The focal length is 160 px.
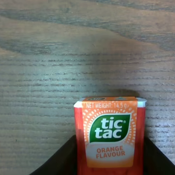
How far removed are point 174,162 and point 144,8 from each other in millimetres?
95

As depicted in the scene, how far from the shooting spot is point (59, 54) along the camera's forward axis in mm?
96

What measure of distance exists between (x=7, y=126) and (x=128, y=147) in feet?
0.243

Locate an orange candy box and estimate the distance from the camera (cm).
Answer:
[110, 133], 7.8 cm

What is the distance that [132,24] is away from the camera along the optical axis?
89mm

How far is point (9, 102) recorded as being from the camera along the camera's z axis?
0.332 feet

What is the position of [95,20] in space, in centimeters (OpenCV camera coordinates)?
(0.5, -3.9, 9.2)

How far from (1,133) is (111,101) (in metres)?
0.072

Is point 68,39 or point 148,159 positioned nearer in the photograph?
point 148,159

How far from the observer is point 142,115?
77 mm

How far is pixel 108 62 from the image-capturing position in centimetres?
9.2

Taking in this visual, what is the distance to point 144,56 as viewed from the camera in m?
0.089

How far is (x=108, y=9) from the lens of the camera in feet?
0.296

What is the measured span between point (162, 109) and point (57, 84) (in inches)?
2.55

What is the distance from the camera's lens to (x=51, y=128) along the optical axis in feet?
0.325

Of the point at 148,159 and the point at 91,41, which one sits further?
the point at 91,41

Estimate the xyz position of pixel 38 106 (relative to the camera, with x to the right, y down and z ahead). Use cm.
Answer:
(-2.9, 1.1, 9.9)
